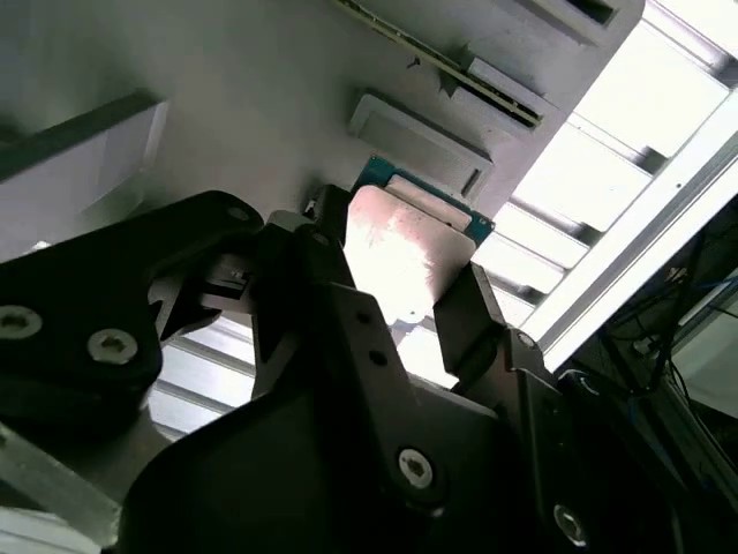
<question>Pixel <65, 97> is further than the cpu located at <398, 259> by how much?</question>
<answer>3.3 centimeters</answer>
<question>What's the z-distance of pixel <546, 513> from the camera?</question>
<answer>6.8 centimeters</answer>
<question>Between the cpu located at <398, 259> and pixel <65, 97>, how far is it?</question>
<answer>15.1 centimeters</answer>
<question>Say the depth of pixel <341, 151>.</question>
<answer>18.8 centimeters</answer>
